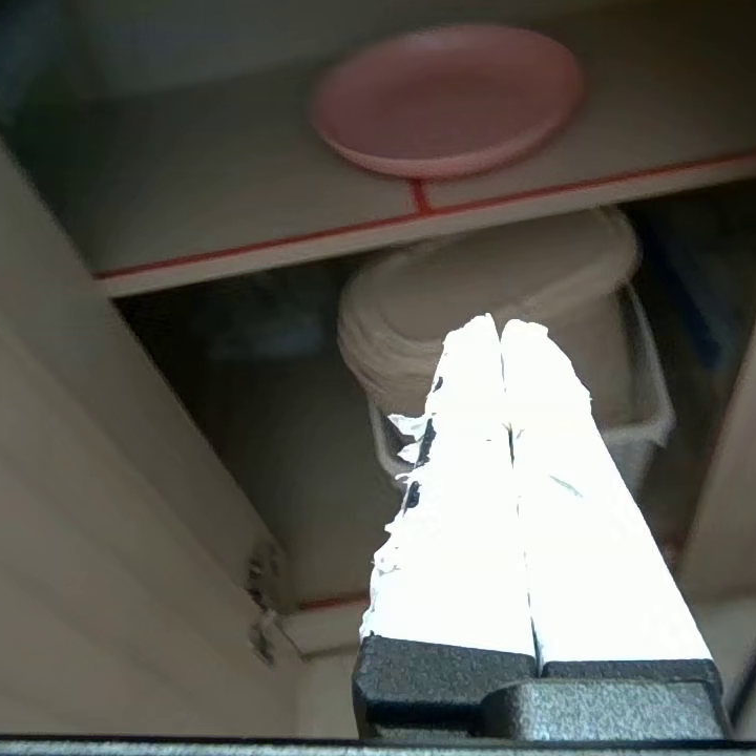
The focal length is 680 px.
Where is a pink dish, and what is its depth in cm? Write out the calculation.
Position in the image: (448, 96)
Opposite edges: (317, 131), (582, 72)
Size in the image = √((582 − 317)² + (131 − 72)²) = 271 px
Physical size ≈ 19.4 cm
Depth = focal length × physical size ÷ size in the image = 680 × 19.4 ÷ 271 = 48.7 cm
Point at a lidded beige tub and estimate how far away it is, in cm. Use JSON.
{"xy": [495, 284], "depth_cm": 52.8}
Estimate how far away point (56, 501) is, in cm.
35.6
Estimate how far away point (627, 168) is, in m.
0.447
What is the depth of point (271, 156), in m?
0.511
